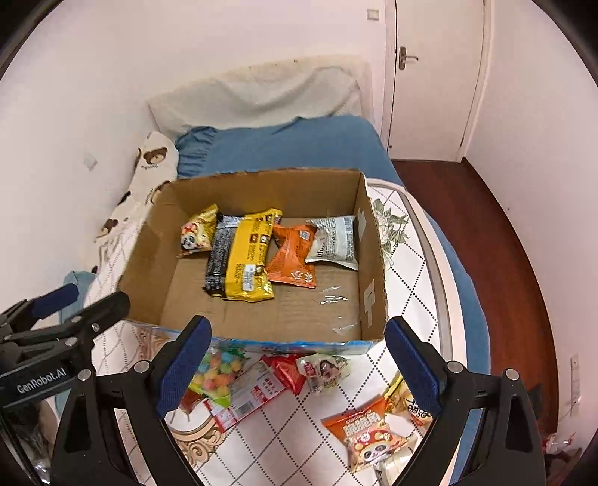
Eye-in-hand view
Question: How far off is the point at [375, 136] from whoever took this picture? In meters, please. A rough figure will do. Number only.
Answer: 1.15

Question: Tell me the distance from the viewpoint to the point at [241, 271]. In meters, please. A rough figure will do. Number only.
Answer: 0.32

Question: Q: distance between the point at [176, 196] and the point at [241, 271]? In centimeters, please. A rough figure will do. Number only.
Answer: 19

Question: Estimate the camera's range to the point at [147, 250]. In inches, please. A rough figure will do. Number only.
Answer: 12

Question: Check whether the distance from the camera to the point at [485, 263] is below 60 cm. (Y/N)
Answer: N

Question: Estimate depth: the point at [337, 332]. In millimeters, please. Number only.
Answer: 298

